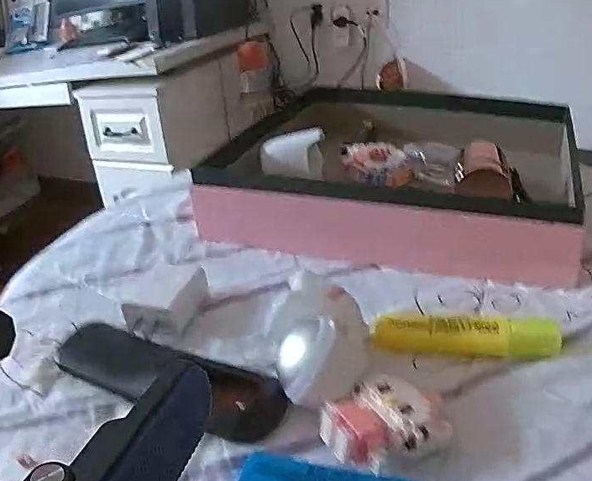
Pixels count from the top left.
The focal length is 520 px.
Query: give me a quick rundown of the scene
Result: Indoor room with a cloth-covered table holding a marker, a dark elongated case, a white rounded item and a small pink and white cartoon-style object. A large open box with a few items inside sits toward the back of the table. Behind it there's a white desk with drawers, plus some cables and plugs on the wall.
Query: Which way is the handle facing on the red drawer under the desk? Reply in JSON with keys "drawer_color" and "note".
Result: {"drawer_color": "white", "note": "the drawer is white, not red; its handle is on the front face"}
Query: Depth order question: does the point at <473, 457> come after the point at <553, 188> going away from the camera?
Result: Nope
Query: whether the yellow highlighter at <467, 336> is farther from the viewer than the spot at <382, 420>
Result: Yep
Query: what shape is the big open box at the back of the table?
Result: rectangular, shallow
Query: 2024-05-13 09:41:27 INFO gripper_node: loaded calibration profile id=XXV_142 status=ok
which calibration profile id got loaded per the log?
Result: XXV_142
